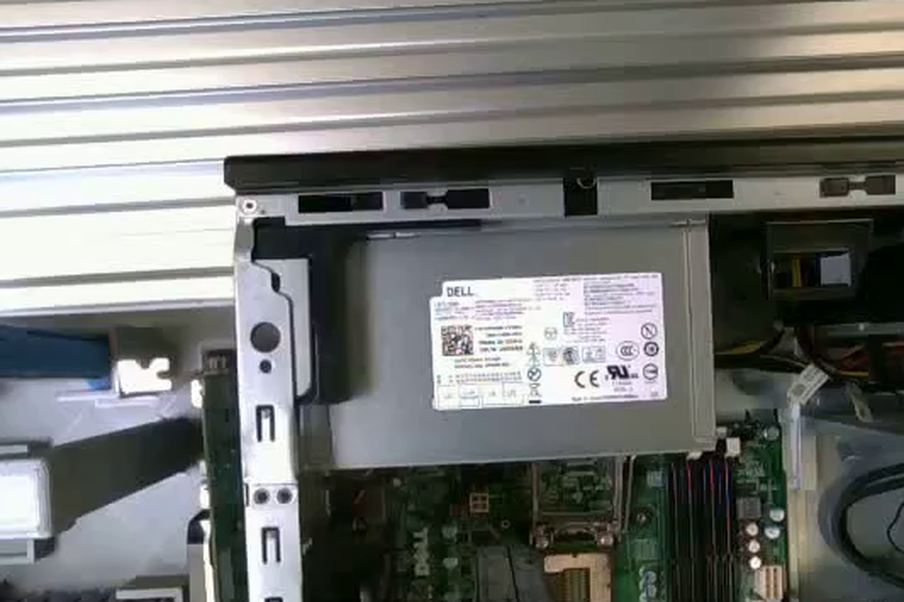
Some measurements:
What's the actual width across the power supply located at (514, 355)? Reply in plain English.
A gripper closing on the power supply located at (514, 355) needs an opening of about 8cm.
Longest visible extent of the power supply located at (514, 355)? Reply in plain English.
The longest measurement of the power supply located at (514, 355) is around 12cm.
Of the power supply located at (514, 355) and the ram located at (721, 541), which is a longer way from the camera? Reply in plain English.
When the power supply located at (514, 355) and the ram located at (721, 541) are compared by camera distance, the farther is the ram.
